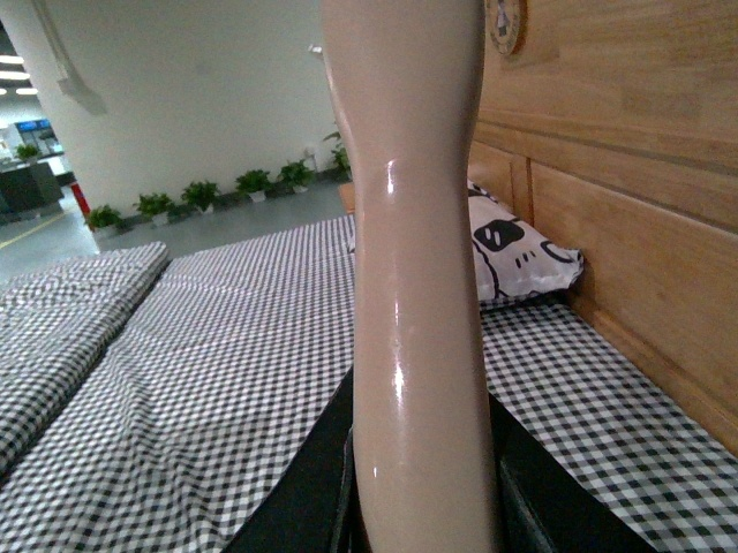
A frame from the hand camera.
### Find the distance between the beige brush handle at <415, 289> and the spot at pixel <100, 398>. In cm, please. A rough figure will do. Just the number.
100

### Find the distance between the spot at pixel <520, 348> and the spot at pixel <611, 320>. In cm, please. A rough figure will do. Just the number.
14

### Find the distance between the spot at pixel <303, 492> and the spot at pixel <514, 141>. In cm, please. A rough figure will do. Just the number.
93

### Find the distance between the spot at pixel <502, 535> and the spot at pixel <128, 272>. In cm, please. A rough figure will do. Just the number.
151

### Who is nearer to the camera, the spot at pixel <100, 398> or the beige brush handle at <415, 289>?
beige brush handle at <415, 289>

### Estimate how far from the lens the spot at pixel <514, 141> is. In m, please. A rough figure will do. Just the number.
0.90

